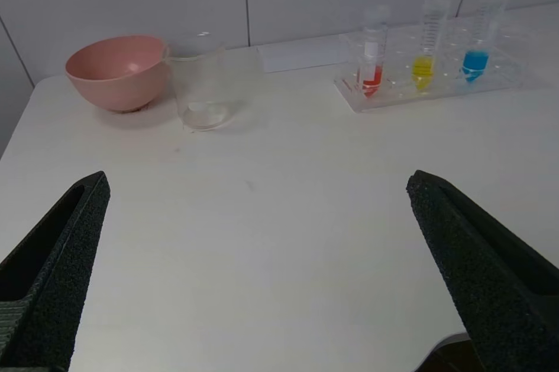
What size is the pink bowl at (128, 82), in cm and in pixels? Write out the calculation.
Real span ≈ 12.8 cm
Edge pixels: (71, 80), (168, 68)
Apparent span = √((168 − 71)² + (80 − 68)²) = 98 px
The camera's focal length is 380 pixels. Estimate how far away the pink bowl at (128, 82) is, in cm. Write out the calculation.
Depth = focal length × real span ÷ apparent span = 380 × 12.8 ÷ 98 = 49.6 cm
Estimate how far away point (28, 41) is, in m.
0.639
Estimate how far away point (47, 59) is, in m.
0.665
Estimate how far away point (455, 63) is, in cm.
51.1
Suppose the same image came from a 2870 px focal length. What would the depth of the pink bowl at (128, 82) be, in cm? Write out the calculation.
Depth = focal length × real span ÷ apparent span = 2870 × 12.8 ÷ 98 = 374.9 cm
